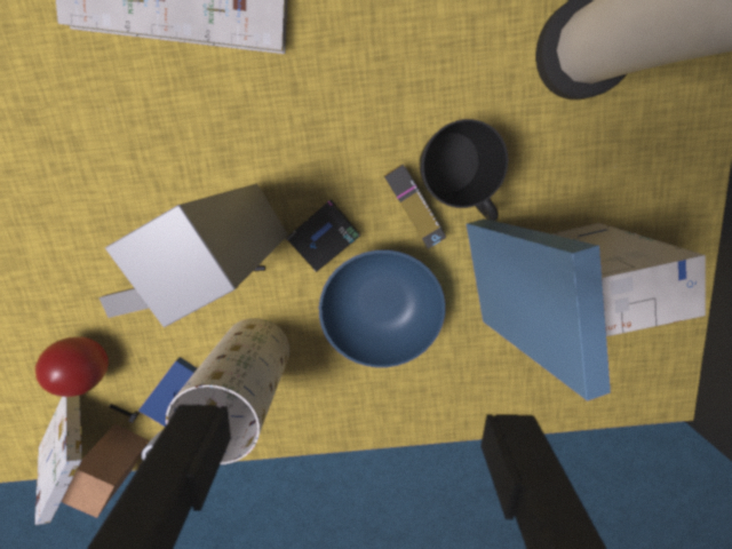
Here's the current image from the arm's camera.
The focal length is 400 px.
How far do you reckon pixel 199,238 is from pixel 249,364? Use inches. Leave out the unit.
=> 6.5
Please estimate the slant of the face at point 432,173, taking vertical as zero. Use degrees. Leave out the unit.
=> 90
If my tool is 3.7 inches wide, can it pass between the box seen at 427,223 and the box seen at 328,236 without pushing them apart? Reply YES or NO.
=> NO
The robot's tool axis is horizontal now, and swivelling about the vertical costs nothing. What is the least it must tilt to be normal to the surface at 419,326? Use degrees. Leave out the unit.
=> 41
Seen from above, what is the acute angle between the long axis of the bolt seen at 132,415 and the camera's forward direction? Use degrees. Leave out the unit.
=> 60
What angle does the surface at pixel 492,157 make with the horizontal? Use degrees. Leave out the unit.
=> 85
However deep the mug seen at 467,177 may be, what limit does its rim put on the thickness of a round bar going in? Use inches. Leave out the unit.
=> 2.8
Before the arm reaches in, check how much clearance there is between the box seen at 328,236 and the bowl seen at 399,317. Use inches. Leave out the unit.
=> 0.6
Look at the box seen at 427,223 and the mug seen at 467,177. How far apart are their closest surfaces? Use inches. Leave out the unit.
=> 0.3
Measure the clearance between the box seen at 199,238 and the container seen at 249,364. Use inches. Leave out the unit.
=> 2.8
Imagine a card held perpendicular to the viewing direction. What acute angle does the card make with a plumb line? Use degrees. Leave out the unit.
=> 73
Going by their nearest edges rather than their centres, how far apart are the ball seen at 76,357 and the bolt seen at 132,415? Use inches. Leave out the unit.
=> 1.6
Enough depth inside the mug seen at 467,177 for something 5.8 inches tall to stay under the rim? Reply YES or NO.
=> NO
